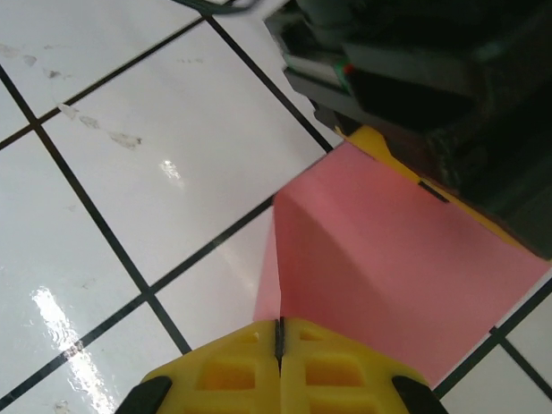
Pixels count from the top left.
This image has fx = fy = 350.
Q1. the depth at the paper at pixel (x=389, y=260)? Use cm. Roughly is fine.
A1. The depth is 15 cm.

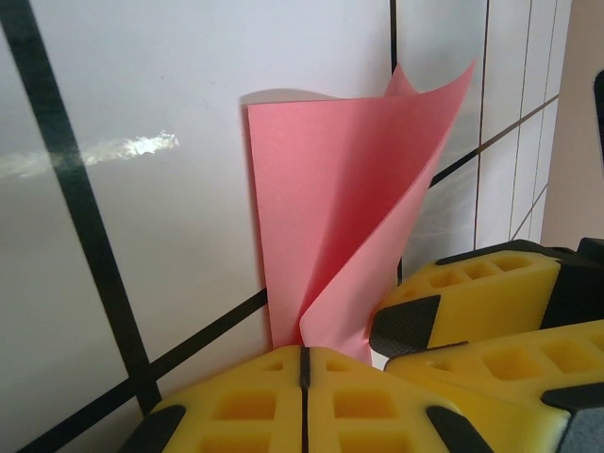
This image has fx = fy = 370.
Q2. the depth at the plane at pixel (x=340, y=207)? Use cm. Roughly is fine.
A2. The depth is 10 cm.

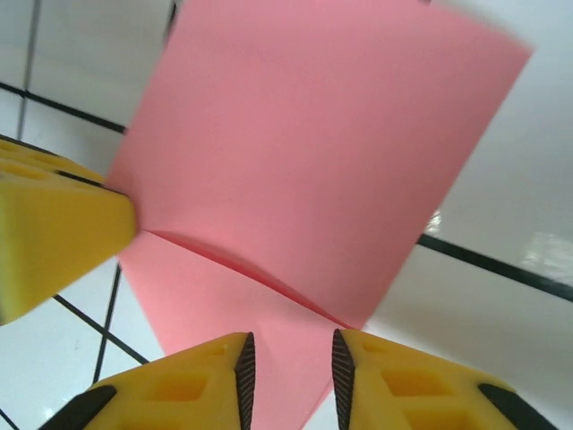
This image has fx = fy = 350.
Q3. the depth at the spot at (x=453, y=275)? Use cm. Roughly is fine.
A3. The depth is 11 cm.

